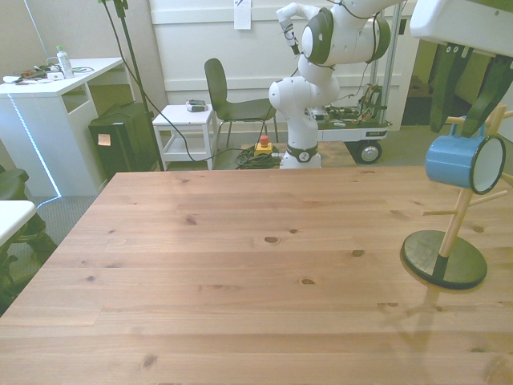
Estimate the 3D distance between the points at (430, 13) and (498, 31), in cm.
8.8
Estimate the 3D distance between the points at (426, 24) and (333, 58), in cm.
43.7
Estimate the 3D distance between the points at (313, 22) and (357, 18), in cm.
9.7
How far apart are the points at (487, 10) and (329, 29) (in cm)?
41.4
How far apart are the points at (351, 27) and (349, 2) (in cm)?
6.3
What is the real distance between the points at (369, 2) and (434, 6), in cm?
34.3
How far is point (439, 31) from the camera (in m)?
0.35
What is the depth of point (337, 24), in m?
0.71
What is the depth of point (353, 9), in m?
0.67
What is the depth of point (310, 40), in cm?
73.7
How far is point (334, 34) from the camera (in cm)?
72.0
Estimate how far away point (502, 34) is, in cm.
35.5
